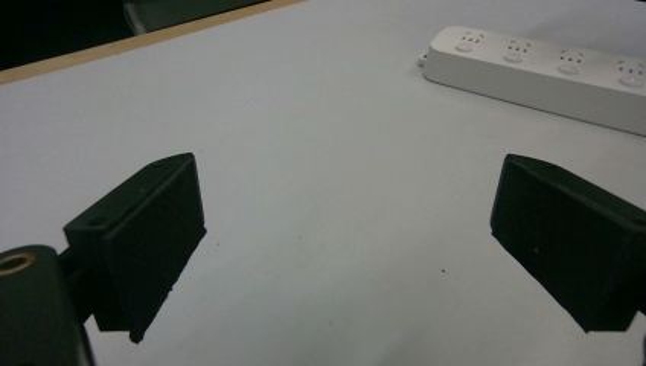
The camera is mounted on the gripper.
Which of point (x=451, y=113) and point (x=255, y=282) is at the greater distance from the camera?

Point (x=451, y=113).

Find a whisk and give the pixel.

Not visible.

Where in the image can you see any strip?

(x=541, y=69)

